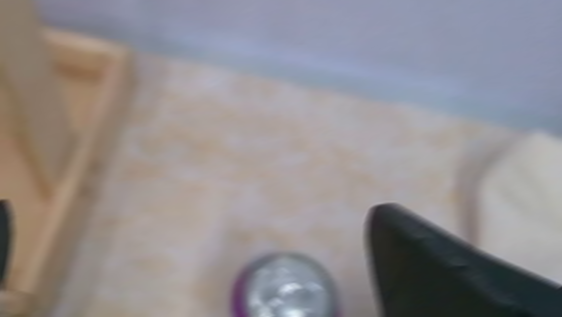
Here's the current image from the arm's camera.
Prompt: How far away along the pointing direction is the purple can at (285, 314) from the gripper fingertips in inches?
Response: 2.6

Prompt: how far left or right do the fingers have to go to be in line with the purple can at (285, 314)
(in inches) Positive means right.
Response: 1.9

